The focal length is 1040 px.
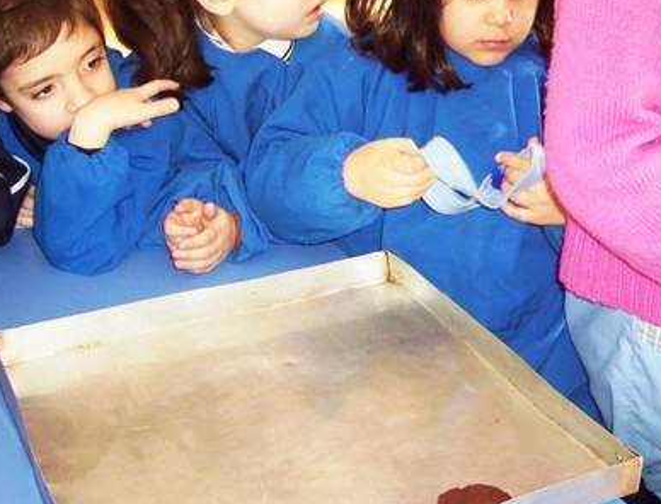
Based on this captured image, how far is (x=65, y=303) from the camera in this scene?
1189 mm

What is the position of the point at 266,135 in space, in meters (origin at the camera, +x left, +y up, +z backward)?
(0.08, 0.14, -1.28)

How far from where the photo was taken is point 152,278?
1249 mm

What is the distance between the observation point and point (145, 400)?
0.96 m

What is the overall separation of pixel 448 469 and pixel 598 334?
0.95ft

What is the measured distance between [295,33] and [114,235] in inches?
14.0

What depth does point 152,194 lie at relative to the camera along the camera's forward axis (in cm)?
133

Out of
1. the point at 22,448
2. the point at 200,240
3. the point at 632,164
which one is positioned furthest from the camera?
the point at 200,240

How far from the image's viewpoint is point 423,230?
1272 mm

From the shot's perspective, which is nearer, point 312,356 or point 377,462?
point 377,462

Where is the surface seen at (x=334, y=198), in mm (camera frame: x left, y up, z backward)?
(-5, 59, -1142)

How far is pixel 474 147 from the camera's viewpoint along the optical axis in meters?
1.29

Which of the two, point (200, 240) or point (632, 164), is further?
point (200, 240)

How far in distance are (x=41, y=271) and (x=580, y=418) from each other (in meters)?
0.70

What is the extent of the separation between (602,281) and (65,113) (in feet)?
2.37

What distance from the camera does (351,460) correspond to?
861 millimetres

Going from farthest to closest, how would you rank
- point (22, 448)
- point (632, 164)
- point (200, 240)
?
point (200, 240)
point (22, 448)
point (632, 164)

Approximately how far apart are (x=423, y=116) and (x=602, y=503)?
0.63m

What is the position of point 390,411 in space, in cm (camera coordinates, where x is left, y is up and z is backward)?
(-5, -14, -92)

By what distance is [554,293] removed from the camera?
1.33 meters

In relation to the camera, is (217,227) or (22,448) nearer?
(22,448)

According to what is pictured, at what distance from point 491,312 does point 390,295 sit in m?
0.21

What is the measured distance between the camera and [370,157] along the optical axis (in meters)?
1.11
